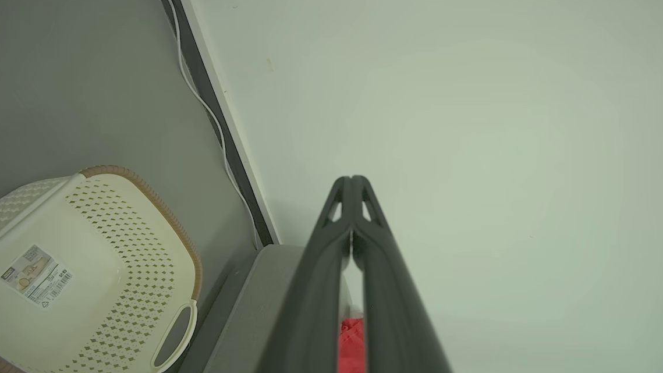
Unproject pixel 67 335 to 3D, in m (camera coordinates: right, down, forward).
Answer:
(-0.366, 0.208, 0.393)

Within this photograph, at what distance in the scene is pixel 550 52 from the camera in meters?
0.467

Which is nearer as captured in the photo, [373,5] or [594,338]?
[373,5]

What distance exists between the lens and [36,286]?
36.6 centimetres

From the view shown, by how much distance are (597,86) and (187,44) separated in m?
0.814

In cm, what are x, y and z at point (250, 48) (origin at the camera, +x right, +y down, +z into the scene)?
(-16.8, -28.5, 57.0)

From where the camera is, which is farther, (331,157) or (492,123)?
(331,157)

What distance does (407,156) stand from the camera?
673mm

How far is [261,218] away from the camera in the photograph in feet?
2.960

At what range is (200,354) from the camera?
54.6 cm

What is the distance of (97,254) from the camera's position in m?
0.453

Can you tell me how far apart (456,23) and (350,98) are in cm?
24.4

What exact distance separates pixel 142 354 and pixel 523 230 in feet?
2.791

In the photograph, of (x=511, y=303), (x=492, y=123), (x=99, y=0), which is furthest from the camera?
(x=511, y=303)

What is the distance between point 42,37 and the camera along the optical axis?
14.40 inches

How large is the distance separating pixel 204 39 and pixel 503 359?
1.329 m

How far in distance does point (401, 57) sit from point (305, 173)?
14.98 inches

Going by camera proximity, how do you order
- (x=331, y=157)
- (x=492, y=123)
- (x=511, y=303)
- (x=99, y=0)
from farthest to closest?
(x=511, y=303) → (x=331, y=157) → (x=492, y=123) → (x=99, y=0)

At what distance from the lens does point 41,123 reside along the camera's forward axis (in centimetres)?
37.4

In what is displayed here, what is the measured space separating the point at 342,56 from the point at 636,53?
52.4cm

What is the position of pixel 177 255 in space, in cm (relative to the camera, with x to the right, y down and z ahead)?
(-24.6, 11.1, 46.4)

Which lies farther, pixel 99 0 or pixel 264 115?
pixel 264 115

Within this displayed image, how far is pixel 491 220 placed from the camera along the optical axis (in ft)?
2.430
